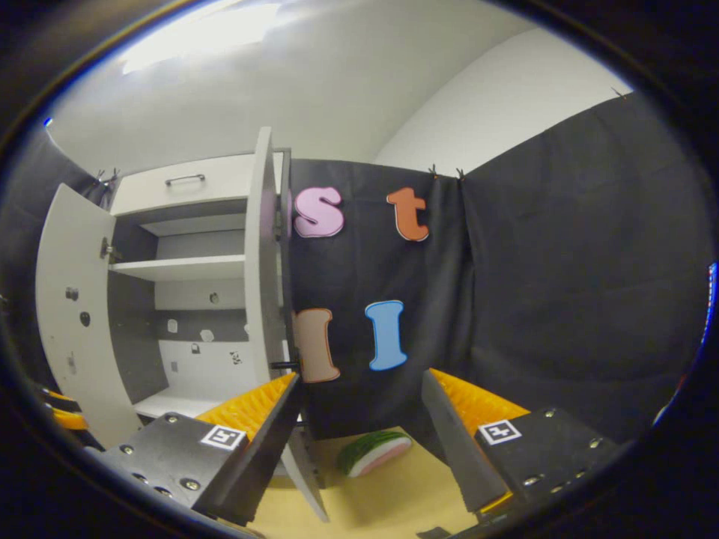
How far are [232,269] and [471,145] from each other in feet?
4.63

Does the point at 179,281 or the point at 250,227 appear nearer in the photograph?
the point at 250,227

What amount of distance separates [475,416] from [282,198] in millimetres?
561

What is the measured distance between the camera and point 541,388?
2.024ft

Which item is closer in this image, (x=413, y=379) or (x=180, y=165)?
(x=180, y=165)

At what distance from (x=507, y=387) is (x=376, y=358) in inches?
23.78

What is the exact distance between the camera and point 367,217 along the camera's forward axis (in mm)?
972

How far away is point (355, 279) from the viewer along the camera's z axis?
2.966ft

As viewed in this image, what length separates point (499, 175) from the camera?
3.001ft

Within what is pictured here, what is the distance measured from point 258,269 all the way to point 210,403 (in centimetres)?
72.1

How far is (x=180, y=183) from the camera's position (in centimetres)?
45.1

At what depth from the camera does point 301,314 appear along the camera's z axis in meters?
0.82

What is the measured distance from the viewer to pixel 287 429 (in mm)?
97

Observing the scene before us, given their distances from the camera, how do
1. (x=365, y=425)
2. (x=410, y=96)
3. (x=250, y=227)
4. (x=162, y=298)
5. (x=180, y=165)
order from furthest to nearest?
(x=410, y=96)
(x=365, y=425)
(x=162, y=298)
(x=180, y=165)
(x=250, y=227)

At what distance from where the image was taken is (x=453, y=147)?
50.44 inches

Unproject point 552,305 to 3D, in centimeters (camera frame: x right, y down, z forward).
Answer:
(70.5, 14.4, 66.2)

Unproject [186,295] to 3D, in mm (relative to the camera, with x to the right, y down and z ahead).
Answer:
(-581, 95, 655)

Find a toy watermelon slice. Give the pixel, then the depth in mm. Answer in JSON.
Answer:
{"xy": [372, 452], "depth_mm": 520}
